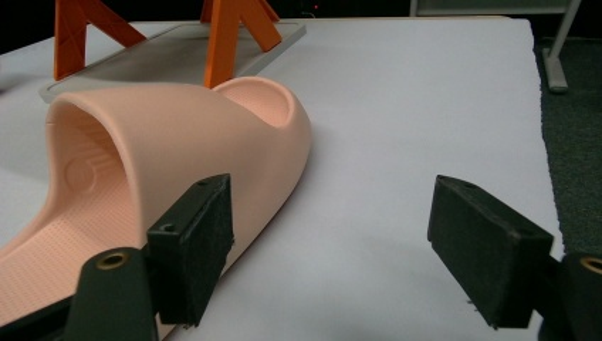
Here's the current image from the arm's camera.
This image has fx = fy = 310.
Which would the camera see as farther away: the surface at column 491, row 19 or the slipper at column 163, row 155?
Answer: surface at column 491, row 19
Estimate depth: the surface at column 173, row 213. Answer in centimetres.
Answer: 7.3
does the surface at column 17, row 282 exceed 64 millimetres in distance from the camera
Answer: yes
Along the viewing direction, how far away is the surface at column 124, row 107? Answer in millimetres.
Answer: 129
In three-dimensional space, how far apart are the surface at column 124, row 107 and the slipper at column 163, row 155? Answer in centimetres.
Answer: 2.8
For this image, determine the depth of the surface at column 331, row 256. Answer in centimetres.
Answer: 15.1
